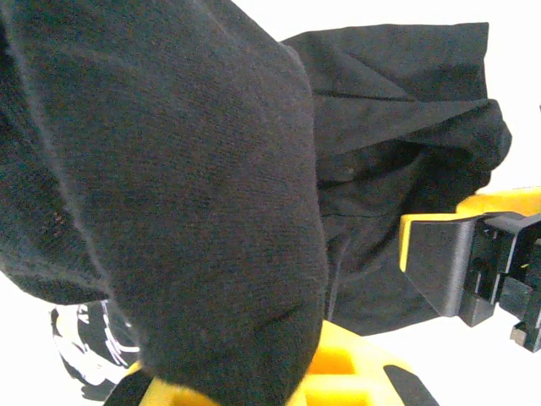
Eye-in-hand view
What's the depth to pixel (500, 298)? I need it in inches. 6.3 inches
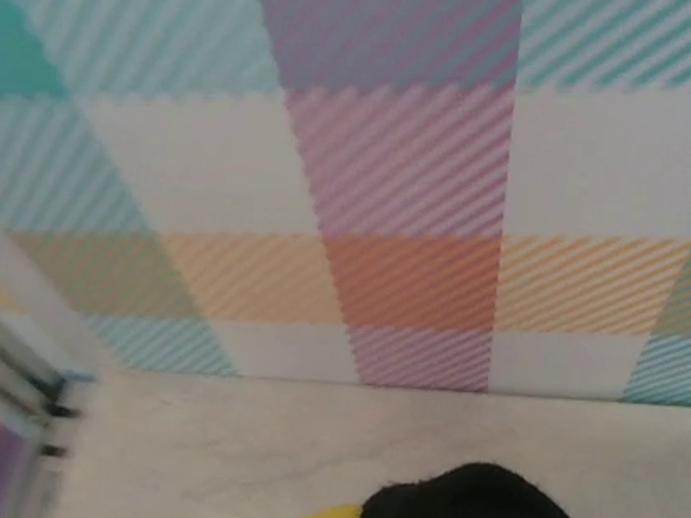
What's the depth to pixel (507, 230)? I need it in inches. 11.9 inches
